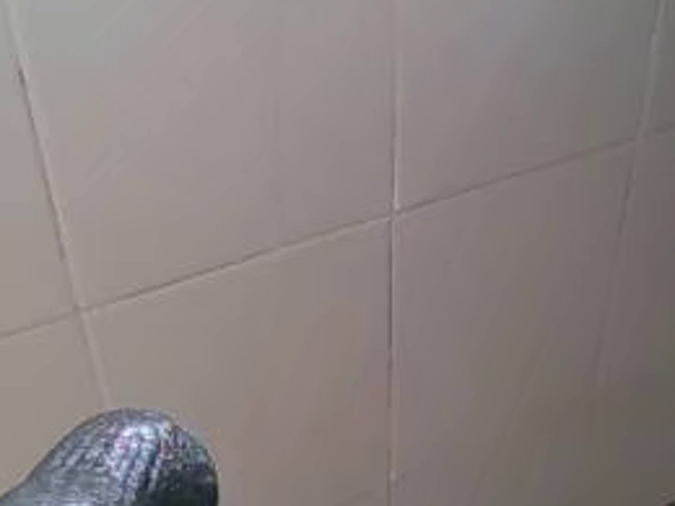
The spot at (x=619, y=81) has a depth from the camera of 66.0 centimetres.
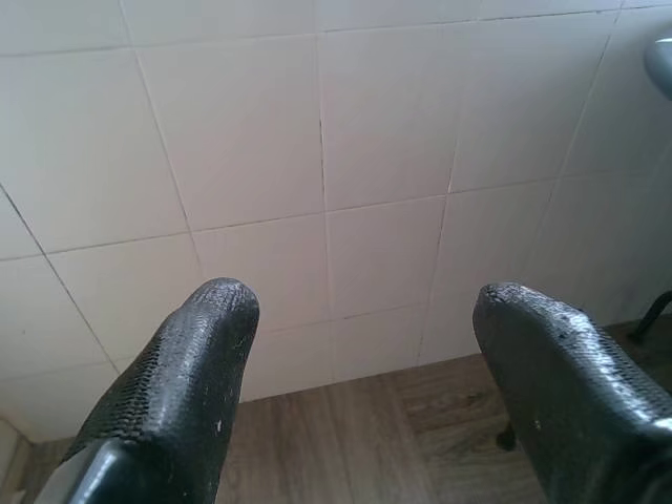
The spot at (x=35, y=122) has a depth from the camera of 45.4 centimetres.
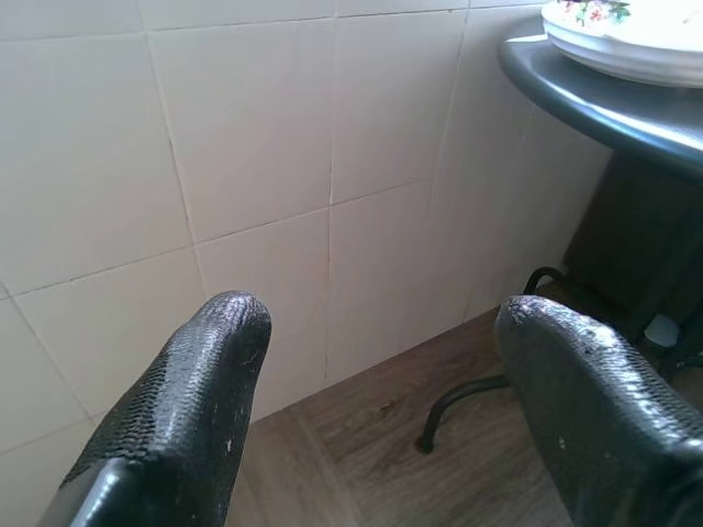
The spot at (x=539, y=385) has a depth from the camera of 8.5 centimetres.
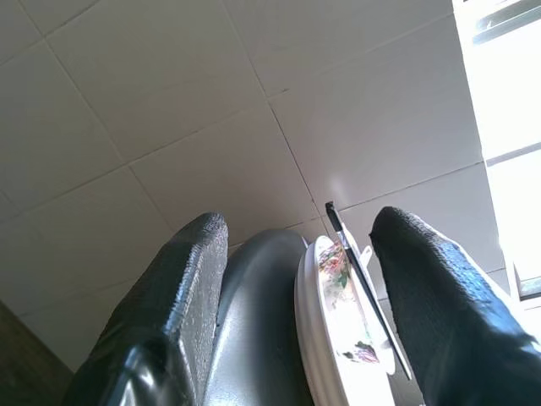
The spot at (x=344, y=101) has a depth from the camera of 45.4 centimetres.
